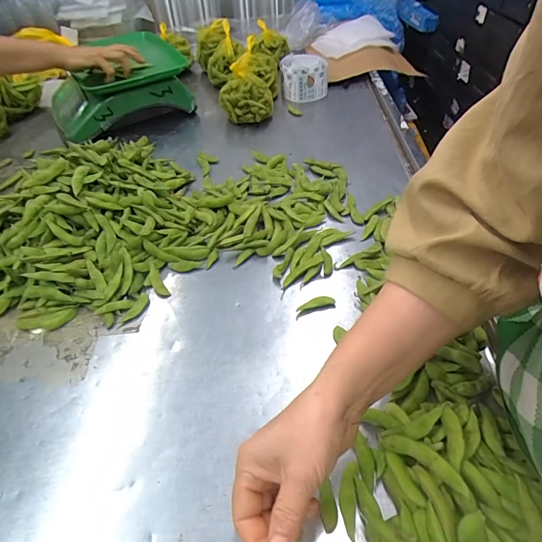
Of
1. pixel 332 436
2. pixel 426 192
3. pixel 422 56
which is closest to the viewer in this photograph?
pixel 332 436

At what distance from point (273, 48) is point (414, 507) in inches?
40.49

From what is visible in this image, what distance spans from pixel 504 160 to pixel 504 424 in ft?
0.82

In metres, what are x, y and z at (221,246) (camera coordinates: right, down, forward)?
(-0.072, -0.036, 0.578)

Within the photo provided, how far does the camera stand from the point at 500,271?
295mm

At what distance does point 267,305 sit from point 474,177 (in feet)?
0.92

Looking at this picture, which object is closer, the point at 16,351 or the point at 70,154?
the point at 16,351

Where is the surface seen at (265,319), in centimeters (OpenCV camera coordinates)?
(-0.7, 5.9, 48.6)

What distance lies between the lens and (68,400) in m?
0.42

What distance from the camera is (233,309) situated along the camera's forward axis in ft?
1.64

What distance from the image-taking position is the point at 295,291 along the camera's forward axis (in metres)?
0.52

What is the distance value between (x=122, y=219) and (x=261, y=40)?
66.9cm

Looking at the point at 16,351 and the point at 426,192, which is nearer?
the point at 426,192

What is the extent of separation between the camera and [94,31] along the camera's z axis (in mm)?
1026

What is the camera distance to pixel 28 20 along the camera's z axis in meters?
1.04

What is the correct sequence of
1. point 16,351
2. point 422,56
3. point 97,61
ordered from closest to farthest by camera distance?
point 16,351, point 97,61, point 422,56

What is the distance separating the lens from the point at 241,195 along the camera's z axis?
25.46 inches

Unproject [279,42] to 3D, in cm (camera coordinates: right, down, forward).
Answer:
(2.2, -58.2, 100.8)

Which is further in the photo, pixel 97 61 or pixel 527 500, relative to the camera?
pixel 97 61

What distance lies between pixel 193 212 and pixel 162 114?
0.37 m

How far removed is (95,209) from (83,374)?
9.16 inches

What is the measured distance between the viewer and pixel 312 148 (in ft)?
2.59

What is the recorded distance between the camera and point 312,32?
1.09 meters
